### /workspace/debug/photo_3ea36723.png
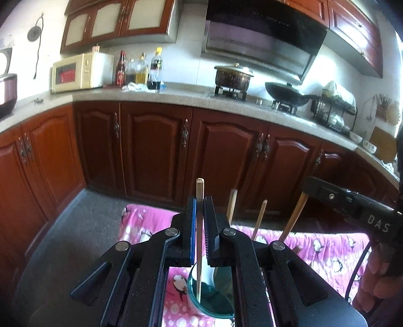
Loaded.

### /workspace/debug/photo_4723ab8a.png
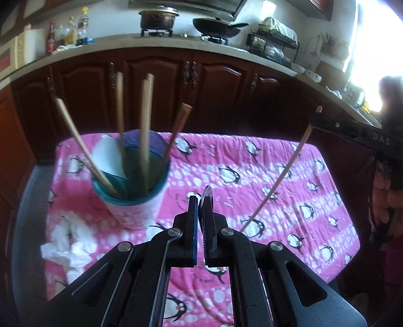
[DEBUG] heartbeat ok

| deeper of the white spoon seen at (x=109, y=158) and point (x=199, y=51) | point (x=199, y=51) |
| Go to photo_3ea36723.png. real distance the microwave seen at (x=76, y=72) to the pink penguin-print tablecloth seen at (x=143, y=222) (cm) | 119.7 |
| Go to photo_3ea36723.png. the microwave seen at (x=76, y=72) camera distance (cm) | 75.5 |
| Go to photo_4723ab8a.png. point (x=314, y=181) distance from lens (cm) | 43.9 |
